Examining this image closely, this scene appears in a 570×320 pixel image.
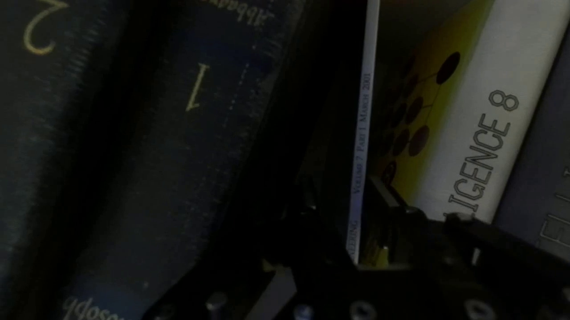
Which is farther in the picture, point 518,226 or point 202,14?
point 518,226

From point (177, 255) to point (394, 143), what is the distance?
174mm

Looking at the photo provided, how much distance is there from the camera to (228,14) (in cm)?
9.3

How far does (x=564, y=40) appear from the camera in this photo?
16.3 centimetres

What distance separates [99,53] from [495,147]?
17.9cm

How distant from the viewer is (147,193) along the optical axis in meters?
0.09

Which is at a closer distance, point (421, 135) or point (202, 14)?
point (202, 14)

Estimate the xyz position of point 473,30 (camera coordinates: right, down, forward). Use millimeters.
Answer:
(109, -74, 173)

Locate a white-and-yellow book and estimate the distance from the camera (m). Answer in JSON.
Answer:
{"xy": [494, 106], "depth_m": 0.159}

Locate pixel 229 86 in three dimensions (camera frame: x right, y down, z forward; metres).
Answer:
(-0.015, -0.022, 0.092)

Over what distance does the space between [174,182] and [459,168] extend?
0.466 feet

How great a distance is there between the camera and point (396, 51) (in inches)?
11.13

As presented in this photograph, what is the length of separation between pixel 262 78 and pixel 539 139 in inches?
6.08

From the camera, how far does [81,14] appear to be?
0.08 meters

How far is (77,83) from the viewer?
8.2 centimetres

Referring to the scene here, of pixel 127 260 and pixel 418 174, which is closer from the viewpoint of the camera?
pixel 127 260

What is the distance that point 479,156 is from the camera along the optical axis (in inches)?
6.24

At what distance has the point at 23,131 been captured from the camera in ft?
0.27
